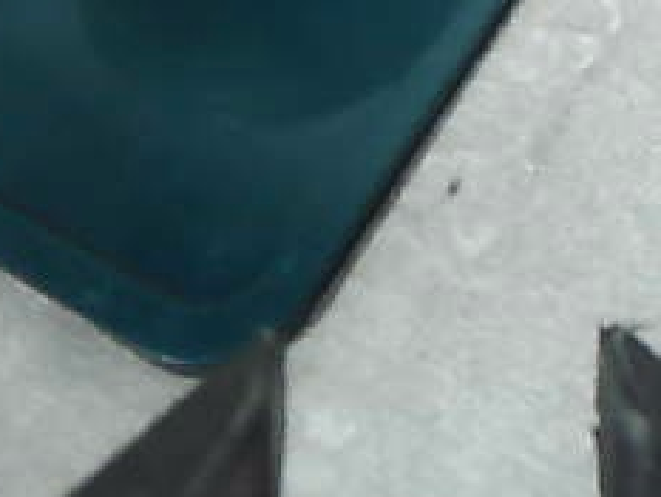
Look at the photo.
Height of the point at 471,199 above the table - 0.000 m
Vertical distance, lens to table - 0.264 m
